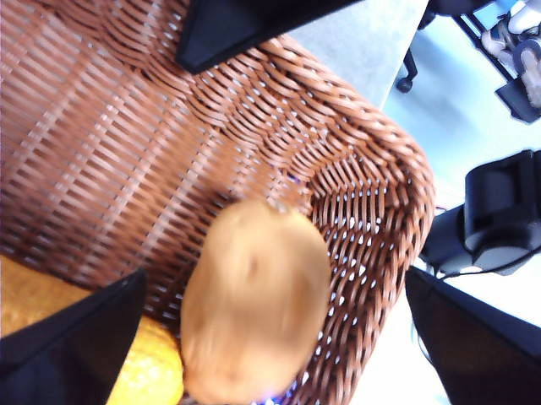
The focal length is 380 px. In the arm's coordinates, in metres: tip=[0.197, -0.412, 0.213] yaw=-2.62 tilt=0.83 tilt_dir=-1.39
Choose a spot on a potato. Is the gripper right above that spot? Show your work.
Potato: at (254, 310)
Where the gripper would land: (230, 309)
Gap right in the picture ≈ 0.011 m
Gap up in the picture ≈ -0.001 m
Picture right, in the arm's axes = (cos(yaw), sin(yaw)) = (cos(-2.62), sin(-2.62)) = (-0.867, -0.498)
Picture up, in the arm's axes = (-sin(yaw), cos(yaw)) = (0.498, -0.867)
Move = gap right × picture right + gap up × picture up = 0.011 × (-0.867, -0.498) + (-0.001) × (0.498, -0.867) = (-0.010, -0.005) m
New position = tip + move = (0.197, -0.412) + (-0.010, -0.005) = (0.187, -0.417) m
Distance to move = √((-0.010)² + (-0.005)²) = 0.011 m
Lined up (within 0.02 m)? 0.011 < 0.02, so yes
